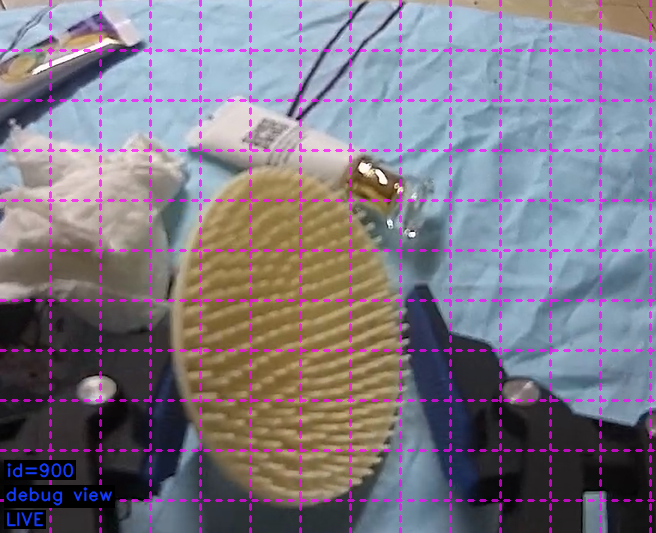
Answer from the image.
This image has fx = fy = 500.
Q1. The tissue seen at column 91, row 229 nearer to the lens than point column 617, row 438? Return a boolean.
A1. false

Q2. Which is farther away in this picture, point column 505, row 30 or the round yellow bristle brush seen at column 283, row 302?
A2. point column 505, row 30

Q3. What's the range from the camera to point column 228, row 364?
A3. 8.7 cm

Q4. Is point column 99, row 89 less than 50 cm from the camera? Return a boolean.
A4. true

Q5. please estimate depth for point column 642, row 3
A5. 132.3 cm

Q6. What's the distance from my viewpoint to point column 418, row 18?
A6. 18.8 cm

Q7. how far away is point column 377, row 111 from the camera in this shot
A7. 16.6 cm

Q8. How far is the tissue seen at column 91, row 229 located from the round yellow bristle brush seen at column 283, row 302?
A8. 5.3 cm

